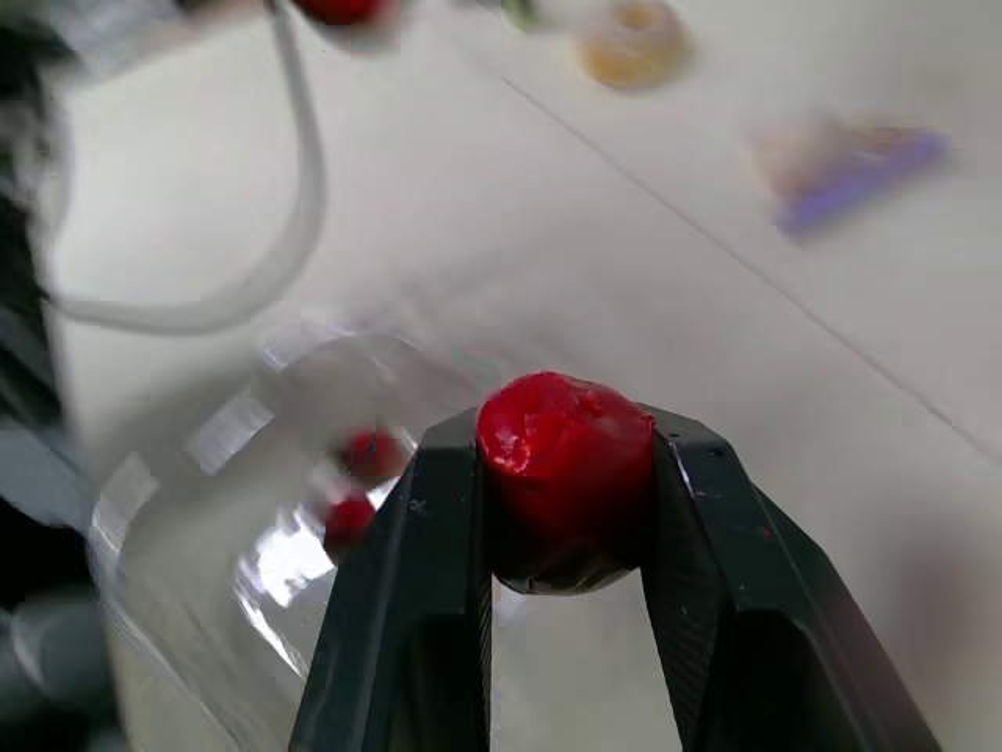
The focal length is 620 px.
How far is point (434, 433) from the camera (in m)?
0.083
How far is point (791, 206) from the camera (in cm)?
38.0
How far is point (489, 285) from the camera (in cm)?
38.3
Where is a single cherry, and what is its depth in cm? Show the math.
Pixel: (564, 469)
Opposite edges: (566, 376), (566, 592)
Apparent span = 592 - 376 = 216 px
True span ~ 2.8 cm
Distance from the camera = focal length * true span / apparent span = 620 * 2.8 / 216 = 8.0 cm
